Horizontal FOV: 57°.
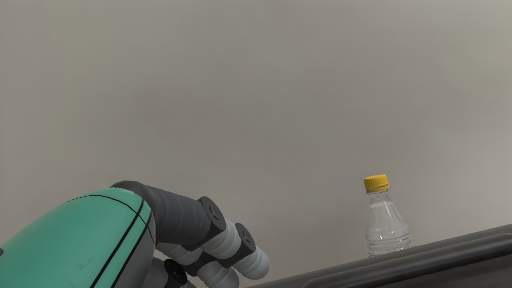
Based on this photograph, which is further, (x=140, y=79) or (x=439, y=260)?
(x=140, y=79)

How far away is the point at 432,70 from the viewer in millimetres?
772

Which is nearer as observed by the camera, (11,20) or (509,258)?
(509,258)

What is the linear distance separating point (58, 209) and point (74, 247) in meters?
0.023

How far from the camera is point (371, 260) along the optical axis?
0.391m

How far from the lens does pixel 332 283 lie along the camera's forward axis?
300 millimetres

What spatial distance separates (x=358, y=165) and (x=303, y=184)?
0.309ft

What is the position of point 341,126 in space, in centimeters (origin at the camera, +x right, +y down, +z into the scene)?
(13.8, -2.8, 76.5)

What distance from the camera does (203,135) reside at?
75.6cm

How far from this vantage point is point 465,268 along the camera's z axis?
322mm

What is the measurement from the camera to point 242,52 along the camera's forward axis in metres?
0.761

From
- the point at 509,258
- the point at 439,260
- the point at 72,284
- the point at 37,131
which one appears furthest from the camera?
the point at 37,131

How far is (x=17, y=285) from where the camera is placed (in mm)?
88

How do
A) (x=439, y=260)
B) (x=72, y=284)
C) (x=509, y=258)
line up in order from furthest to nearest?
(x=509, y=258) > (x=439, y=260) > (x=72, y=284)

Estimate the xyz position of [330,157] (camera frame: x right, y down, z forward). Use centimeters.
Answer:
(12.0, 2.2, 76.3)

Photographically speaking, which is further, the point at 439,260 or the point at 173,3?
the point at 173,3

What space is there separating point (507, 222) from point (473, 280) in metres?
0.549

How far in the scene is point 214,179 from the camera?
0.756 m

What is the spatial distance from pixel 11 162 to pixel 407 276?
65.6 centimetres

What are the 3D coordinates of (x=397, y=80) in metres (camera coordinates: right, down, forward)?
(0.230, -0.103, 0.770)

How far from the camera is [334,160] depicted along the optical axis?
76.3cm

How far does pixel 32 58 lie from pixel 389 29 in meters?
0.572

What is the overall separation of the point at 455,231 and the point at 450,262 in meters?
0.513
